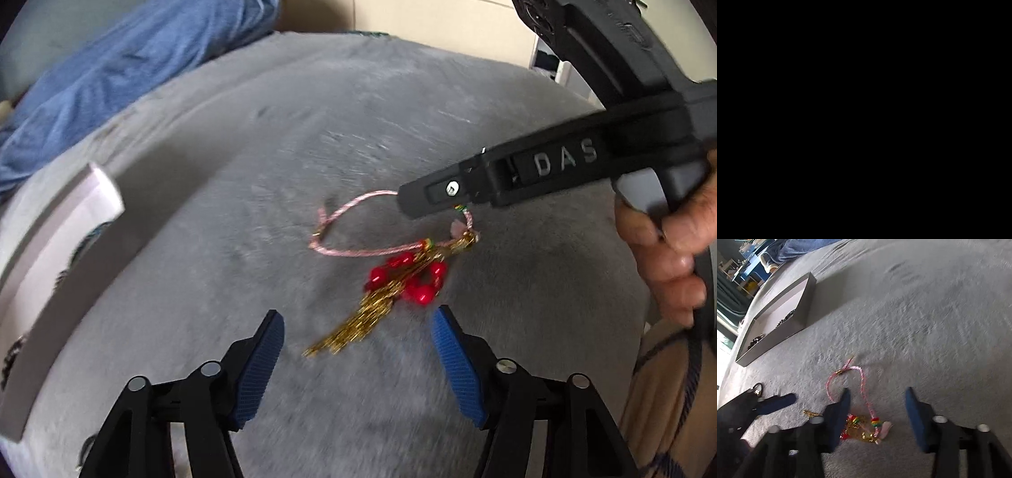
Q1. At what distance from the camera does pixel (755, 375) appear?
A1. Depth: 290 mm.

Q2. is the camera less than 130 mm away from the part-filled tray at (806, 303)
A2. No

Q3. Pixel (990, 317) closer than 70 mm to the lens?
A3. No

